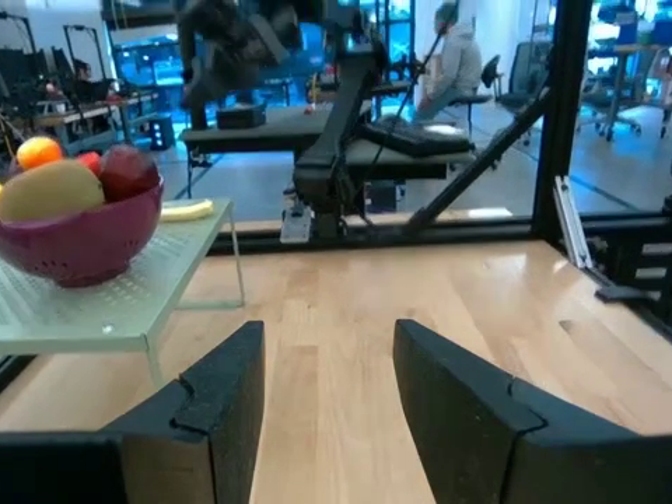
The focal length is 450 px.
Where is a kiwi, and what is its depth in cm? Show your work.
Location: (52, 191)
Endpoints: (43, 166), (52, 217)
Size in the image = sqrt((52 - 43)**2 + (217 - 166)**2) = 52 px
Physical size ~ 3.6 cm
Depth = focal length * physical size / size in the image = 450 * 3.6 / 52 = 31.2 cm
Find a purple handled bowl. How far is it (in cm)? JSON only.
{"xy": [74, 249], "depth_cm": 31.9}
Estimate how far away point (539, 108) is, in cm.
68.3
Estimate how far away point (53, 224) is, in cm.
29.8
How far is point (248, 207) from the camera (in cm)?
287.8
